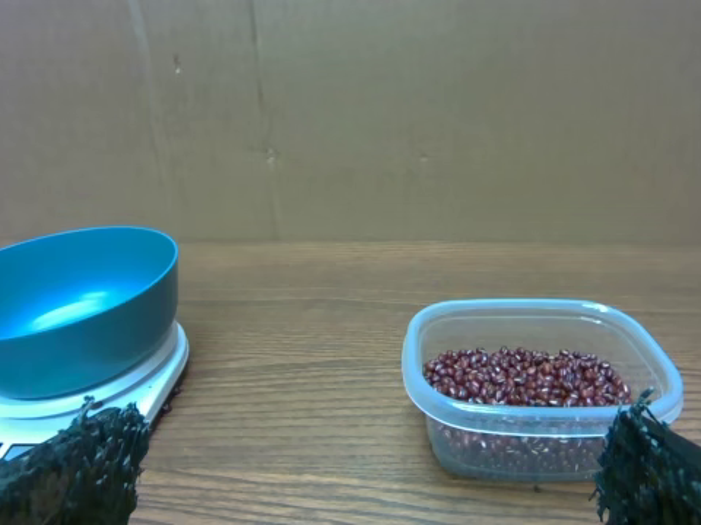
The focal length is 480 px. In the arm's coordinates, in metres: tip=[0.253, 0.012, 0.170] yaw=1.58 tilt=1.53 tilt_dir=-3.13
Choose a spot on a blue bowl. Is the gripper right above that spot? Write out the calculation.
Blue bowl: at (50, 312)
Spot straight below the gripper: below the image
Error right in the image ~ -0.282 m
Error up in the image ~ 0.263 m
Image right, in the arm's axes = (cos(yaw), sin(yaw)) = (cos(1.58), sin(1.58)) = (-0.009, 1.000)
Image up, in the arm's axes = (-sin(yaw), cos(yaw)) = (-1.000, -0.009)
Move = error right * image right + error up * image up = -0.282 * (-0.009, 1.000) + 0.263 * (-1.000, -0.009) = (-0.260, -0.284) m
New position = tip + move = (0.253, 0.012) + (-0.260, -0.284) = (-0.007, -0.272) m
Distance to move = sqrt((-0.260)**2 + (-0.284)**2) = 0.385 m
Lined up (within 0.02 m)? 0.385 >= 0.02, so no
